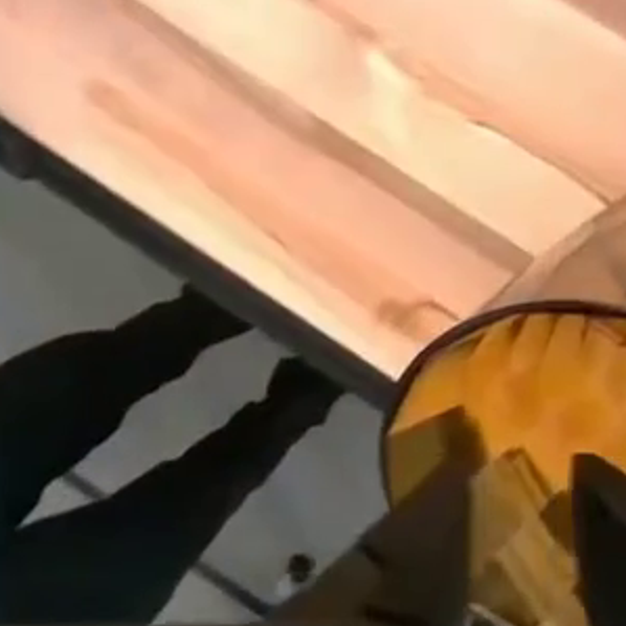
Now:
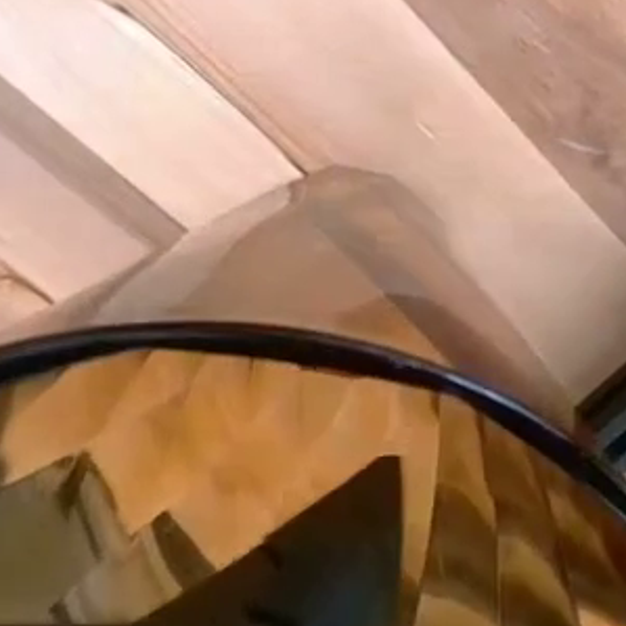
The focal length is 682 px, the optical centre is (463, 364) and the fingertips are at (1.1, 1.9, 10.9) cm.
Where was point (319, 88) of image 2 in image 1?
[609, 143]
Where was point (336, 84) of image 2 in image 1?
[622, 137]
